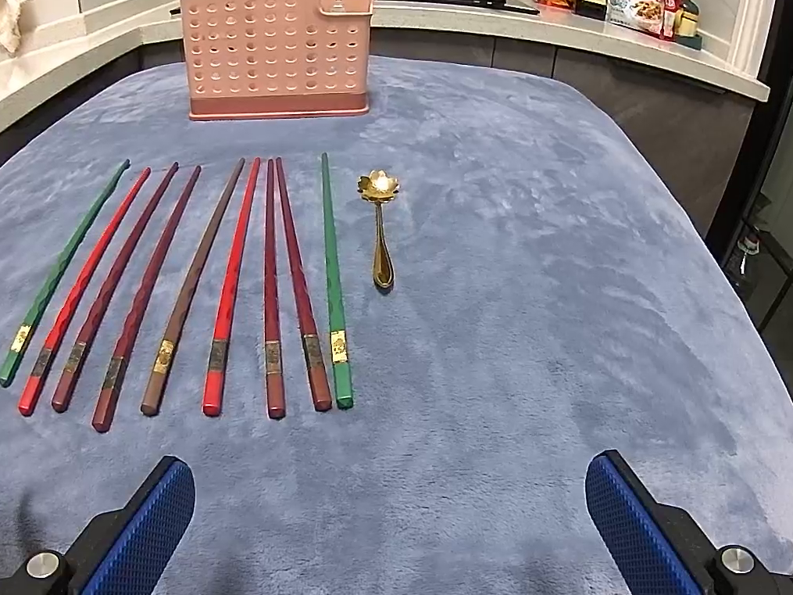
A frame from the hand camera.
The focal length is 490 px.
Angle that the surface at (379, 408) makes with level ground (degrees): 0°
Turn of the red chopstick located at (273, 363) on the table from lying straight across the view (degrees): 78°
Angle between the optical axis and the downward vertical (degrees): 48°
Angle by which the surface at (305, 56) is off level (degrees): 89°
